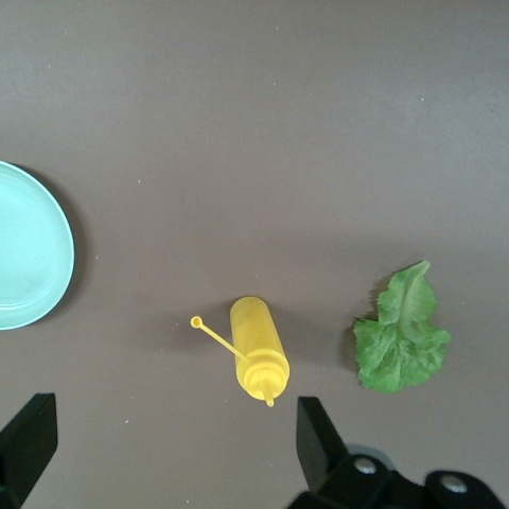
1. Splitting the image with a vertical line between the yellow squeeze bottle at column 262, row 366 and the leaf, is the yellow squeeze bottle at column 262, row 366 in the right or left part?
left
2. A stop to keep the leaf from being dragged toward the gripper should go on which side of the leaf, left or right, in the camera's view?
left
